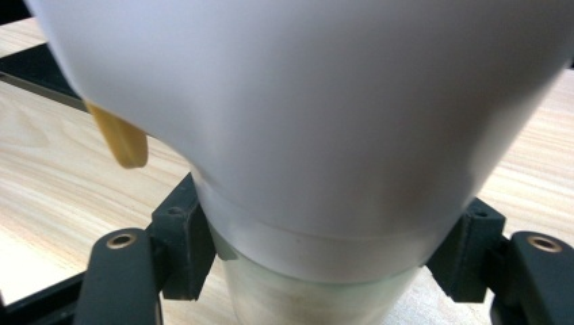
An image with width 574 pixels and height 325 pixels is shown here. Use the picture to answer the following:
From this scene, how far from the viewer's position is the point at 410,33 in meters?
0.035

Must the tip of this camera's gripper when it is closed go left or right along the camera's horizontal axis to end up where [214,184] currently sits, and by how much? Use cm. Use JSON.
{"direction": "left", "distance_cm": 2.3}

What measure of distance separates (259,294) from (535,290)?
60 mm

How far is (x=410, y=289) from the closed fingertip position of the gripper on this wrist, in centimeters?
9.8

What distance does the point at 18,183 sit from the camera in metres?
0.203

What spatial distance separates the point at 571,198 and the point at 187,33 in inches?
11.21

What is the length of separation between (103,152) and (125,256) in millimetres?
203

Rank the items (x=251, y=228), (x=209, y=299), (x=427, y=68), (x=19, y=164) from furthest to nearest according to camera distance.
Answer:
(x=19, y=164) > (x=209, y=299) > (x=251, y=228) > (x=427, y=68)

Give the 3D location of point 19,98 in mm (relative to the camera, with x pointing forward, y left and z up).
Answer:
(280, 256, 61)

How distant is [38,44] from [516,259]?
19.88 inches

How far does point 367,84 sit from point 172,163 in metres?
0.211

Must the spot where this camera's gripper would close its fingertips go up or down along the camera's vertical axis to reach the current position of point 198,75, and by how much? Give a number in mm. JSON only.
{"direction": "up", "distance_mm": 19}

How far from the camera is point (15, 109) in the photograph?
0.873 feet

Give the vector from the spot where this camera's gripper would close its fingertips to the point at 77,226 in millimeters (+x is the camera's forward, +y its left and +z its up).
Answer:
(67, 137, -33)

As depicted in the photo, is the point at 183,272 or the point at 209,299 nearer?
the point at 183,272

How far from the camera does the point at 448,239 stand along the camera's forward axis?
7.8cm

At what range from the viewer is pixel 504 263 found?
6.8 cm

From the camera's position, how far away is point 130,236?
0.067 metres

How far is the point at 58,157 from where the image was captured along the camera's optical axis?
0.223m

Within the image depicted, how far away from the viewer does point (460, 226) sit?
73 millimetres

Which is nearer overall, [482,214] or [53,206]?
[482,214]

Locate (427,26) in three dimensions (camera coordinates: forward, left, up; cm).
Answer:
(3.4, -1.6, 1.6)

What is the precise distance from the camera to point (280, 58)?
0.037 metres

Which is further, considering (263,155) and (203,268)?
(203,268)

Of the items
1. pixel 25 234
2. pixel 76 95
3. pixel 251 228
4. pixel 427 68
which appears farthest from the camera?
pixel 76 95

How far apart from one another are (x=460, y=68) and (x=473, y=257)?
0.185 ft

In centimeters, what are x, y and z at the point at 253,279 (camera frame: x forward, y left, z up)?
(7.5, 0.8, -3.0)
